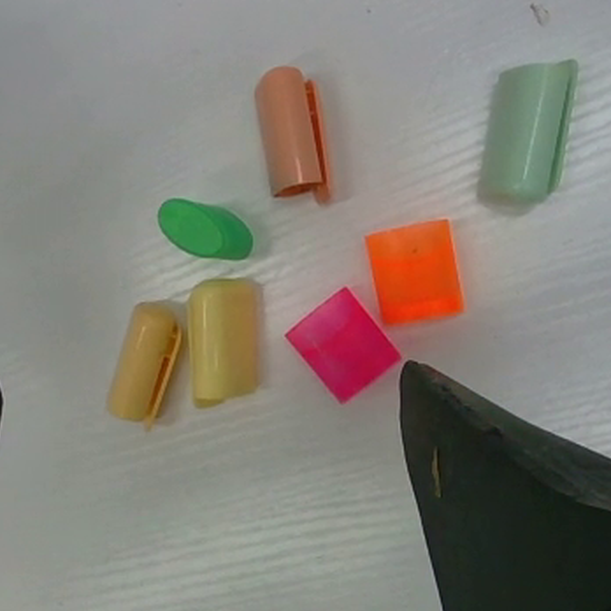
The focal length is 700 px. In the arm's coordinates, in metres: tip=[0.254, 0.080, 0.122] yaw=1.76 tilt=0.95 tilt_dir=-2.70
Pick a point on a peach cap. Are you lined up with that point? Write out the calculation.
Peach cap: at (288, 132)
Spot straight below the gripper: (301, 358)
Offset right in the image ≈ 0.002 m
Offset up in the image ≈ 0.074 m
Image right, in the arm's axes = (cos(yaw), sin(yaw)) = (cos(1.76), sin(1.76)) = (-0.188, 0.982)
Image up, in the arm's axes = (-sin(yaw), cos(yaw)) = (-0.982, -0.188)
Move = offset right × image right + offset up × image up = 0.002 × (-0.188, 0.982) + 0.074 × (-0.982, -0.188) = (-0.073, -0.012) m
Target = tip + move = (0.254, 0.080) + (-0.073, -0.012) = (0.181, 0.068) m
Distance to move = √((-0.073)² + (-0.012)²) = 0.074 m
Lined up (within 0.02 m)? 0.074 ≥ 0.02, so no
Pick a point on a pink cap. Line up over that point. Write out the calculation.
Pink cap: at (343, 343)
Spot straight below the gripper: (301, 358)
Offset right in the image ≈ 0.016 m
Offset up in the image ≈ 0.006 m
Image right, in the arm's axes = (cos(yaw), sin(yaw)) = (cos(1.76), sin(1.76)) = (-0.188, 0.982)
Image up, in the arm's axes = (-sin(yaw), cos(yaw)) = (-0.982, -0.188)
Move = offset right × image right + offset up × image up = 0.016 × (-0.188, 0.982) + 0.006 × (-0.982, -0.188) = (-0.009, 0.015) m
Target = tip + move = (0.254, 0.080) + (-0.009, 0.015) = (0.245, 0.095) m
Distance to move = √((-0.009)² + 0.015²) = 0.017 m
Lined up already (within 0.02 m)? 0.017 < 0.02, so yes
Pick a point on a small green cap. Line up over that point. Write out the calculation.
Small green cap: at (202, 227)
Spot straight below the gripper: (301, 358)
Offset right in the image ≈ -0.024 m
Offset up in the image ≈ 0.043 m
Image right, in the arm's axes = (cos(yaw), sin(yaw)) = (cos(1.76), sin(1.76)) = (-0.188, 0.982)
Image up, in the arm's axes = (-sin(yaw), cos(yaw)) = (-0.982, -0.188)
Move = offset right × image right + offset up × image up = -0.024 × (-0.188, 0.982) + 0.043 × (-0.982, -0.188) = (-0.038, -0.032) m
Target = tip + move = (0.254, 0.080) + (-0.038, -0.032) = (0.216, 0.048) m
Distance to move = √((-0.038)² + (-0.032)²) = 0.050 m
Lined up already (within 0.02 m)? 0.050 ≥ 0.02, so no
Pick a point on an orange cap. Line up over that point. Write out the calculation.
Orange cap: at (411, 267)
Spot straight below the gripper: (301, 358)
Offset right in the image ≈ 0.038 m
Offset up in the image ≈ 0.029 m
Image right, in the arm's axes = (cos(yaw), sin(yaw)) = (cos(1.76), sin(1.76)) = (-0.188, 0.982)
Image up, in the arm's axes = (-sin(yaw), cos(yaw)) = (-0.982, -0.188)
Move = offset right × image right + offset up × image up = 0.038 × (-0.188, 0.982) + 0.029 × (-0.982, -0.188) = (-0.036, 0.032) m
Target = tip + move = (0.254, 0.080) + (-0.036, 0.032) = (0.218, 0.112) m
Distance to move = √((-0.036)² + 0.032²) = 0.048 m
Lined up already (within 0.02 m)? 0.048 ≥ 0.02, so no
